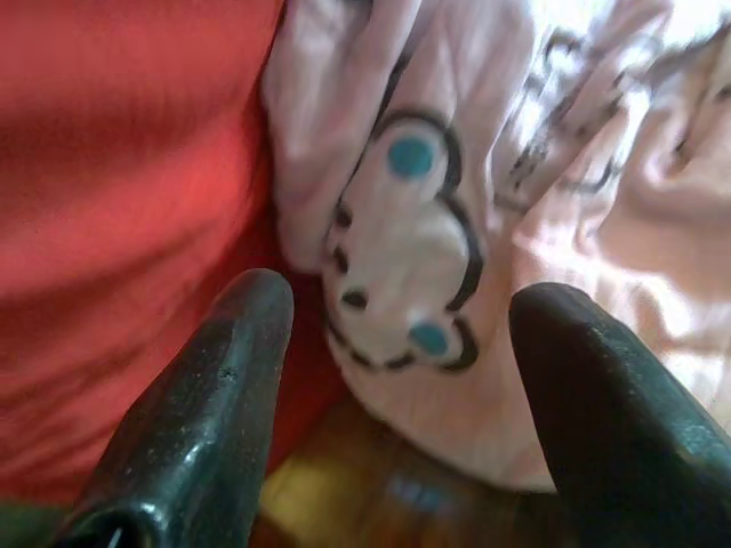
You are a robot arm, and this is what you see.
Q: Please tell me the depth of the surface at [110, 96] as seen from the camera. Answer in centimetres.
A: About 14.0 cm.
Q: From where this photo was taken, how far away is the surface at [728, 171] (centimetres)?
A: About 24.2 cm.
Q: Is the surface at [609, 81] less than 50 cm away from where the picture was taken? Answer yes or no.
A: Yes.
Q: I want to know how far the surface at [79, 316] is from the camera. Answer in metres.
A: About 0.198 m.
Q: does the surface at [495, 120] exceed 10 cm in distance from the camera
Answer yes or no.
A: Yes.
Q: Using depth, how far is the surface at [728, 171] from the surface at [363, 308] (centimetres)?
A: About 23.2 cm.
